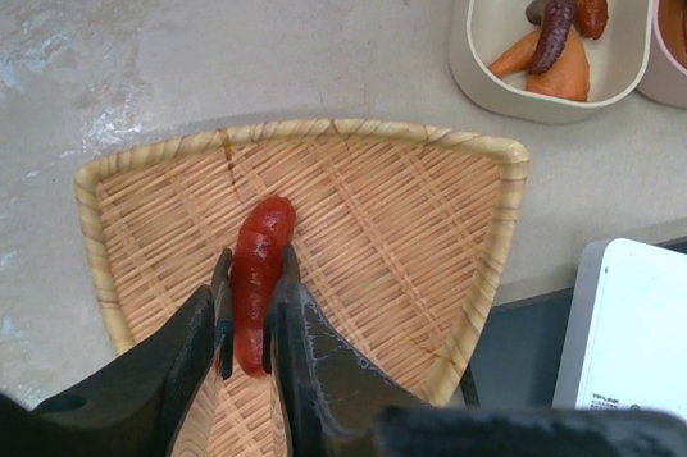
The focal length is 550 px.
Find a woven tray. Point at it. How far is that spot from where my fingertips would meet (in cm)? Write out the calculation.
Where the fingertips would meet: pixel (255, 289), depth ~ 14.8 cm
Woven tray: pixel (403, 191), depth ~ 29.7 cm
Forward = object depth - fingertip depth = 29.7 - 14.8 = 14.9 cm
Right of the fingertips ~ 7.2 cm
Down from the fingertips ~ -2.8 cm
Total distance = sqrt(forward**2 + right**2 + down**2) = sqrt(14.9**2 + 7.2**2 + (-2.8)**2) = 16.8 cm
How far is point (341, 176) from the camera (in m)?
0.304
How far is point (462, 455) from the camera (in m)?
0.032
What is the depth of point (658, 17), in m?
0.327
